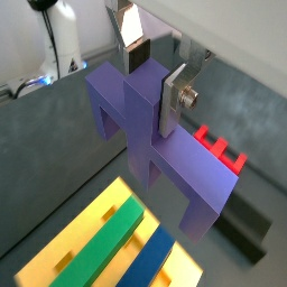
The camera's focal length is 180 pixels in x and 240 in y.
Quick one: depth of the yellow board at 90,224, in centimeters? about 35.1 cm
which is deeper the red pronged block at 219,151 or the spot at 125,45 the red pronged block at 219,151
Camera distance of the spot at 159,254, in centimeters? about 30.4 cm
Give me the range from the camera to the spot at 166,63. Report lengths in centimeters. about 68.3 cm
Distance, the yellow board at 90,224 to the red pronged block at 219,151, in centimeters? about 40.5 cm
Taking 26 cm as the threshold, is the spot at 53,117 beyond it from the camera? yes
